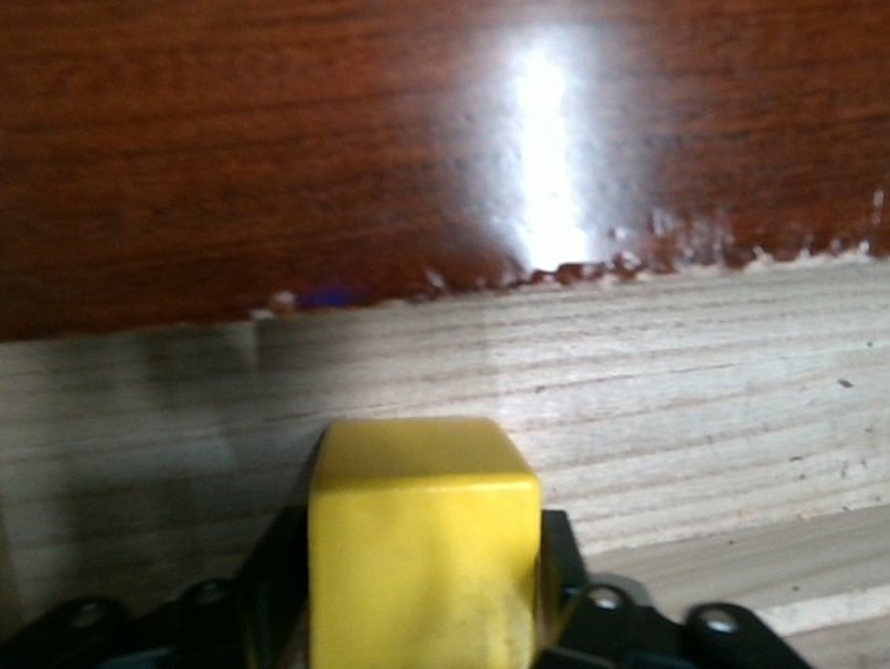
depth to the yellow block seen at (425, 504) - 5.2 in
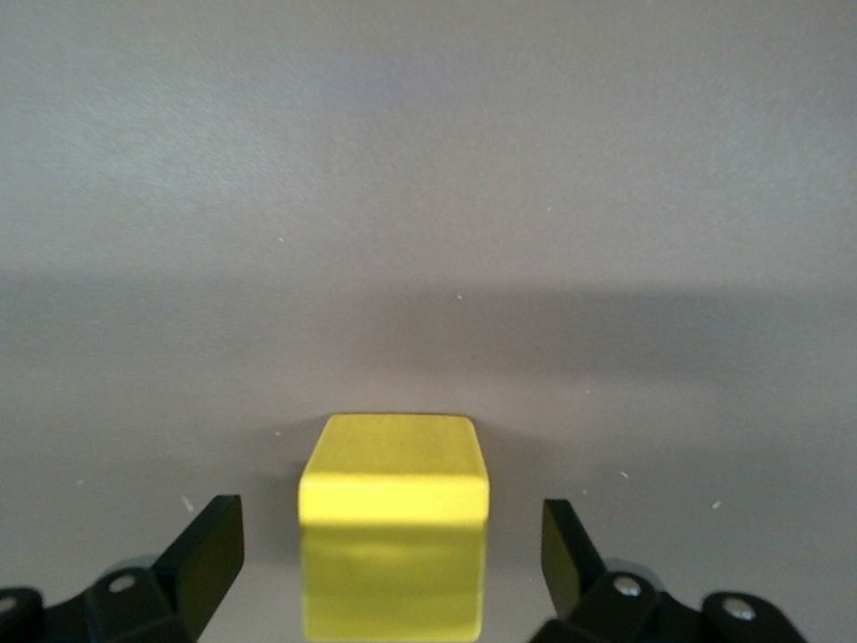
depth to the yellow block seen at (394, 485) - 5.4 in
